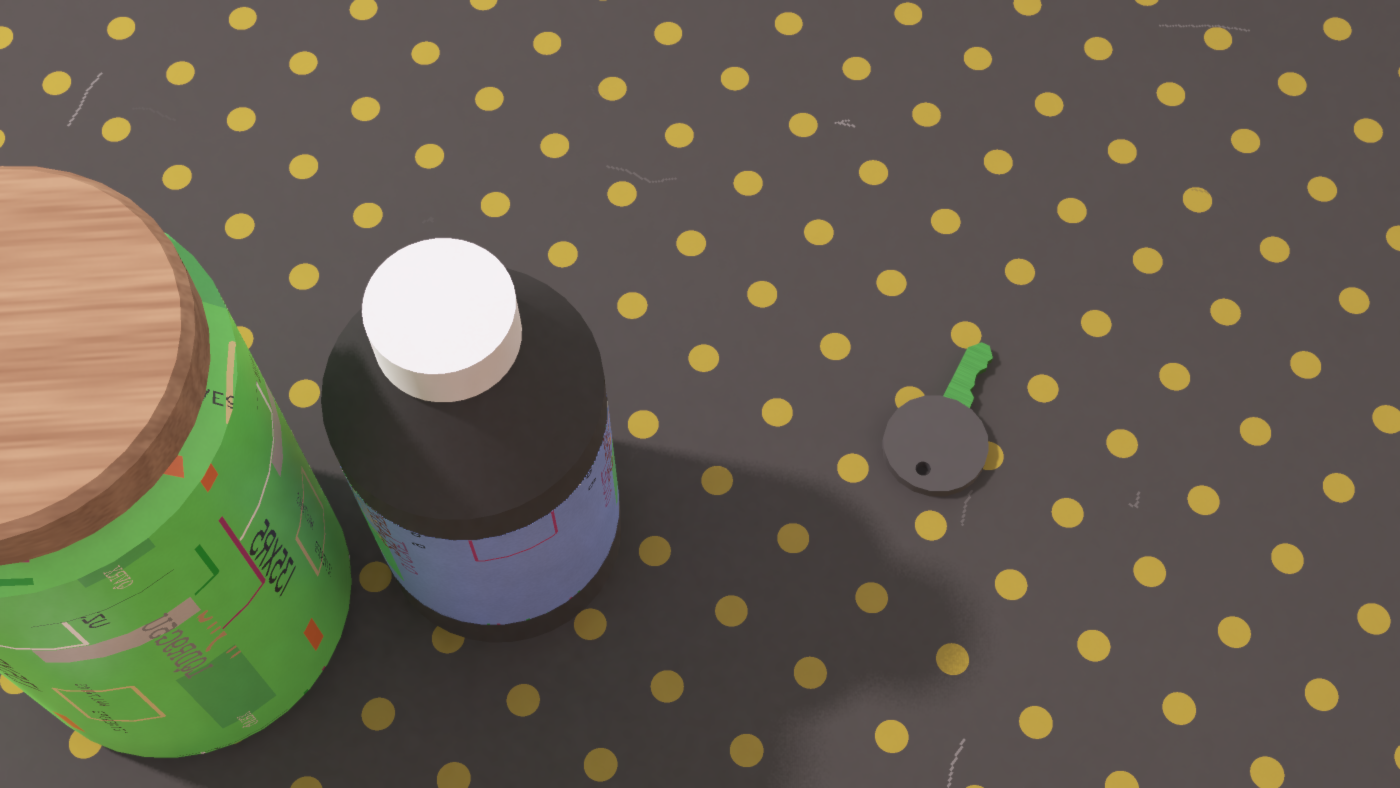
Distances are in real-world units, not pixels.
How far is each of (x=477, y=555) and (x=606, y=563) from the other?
6.2cm

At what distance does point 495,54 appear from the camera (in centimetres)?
52.3

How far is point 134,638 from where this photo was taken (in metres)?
0.353

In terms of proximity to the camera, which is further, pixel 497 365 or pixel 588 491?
pixel 588 491

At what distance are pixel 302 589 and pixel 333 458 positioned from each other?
0.234 feet

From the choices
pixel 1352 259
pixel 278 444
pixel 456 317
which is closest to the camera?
pixel 456 317

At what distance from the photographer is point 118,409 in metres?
0.313

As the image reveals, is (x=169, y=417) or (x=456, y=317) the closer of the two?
(x=169, y=417)

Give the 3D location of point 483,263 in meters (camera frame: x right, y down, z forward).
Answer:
(-0.043, -0.026, 0.351)

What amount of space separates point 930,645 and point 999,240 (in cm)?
12.0

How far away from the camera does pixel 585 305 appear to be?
0.487 m

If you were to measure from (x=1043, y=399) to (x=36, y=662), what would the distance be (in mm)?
260

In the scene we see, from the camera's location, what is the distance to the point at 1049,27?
52.6 cm

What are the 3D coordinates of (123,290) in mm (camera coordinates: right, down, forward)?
(-105, -19, 323)

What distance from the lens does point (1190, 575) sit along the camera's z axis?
1.490 ft

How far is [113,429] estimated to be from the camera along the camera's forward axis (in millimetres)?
312

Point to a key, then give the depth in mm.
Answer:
(940, 434), 467 mm

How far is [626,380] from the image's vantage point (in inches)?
18.81
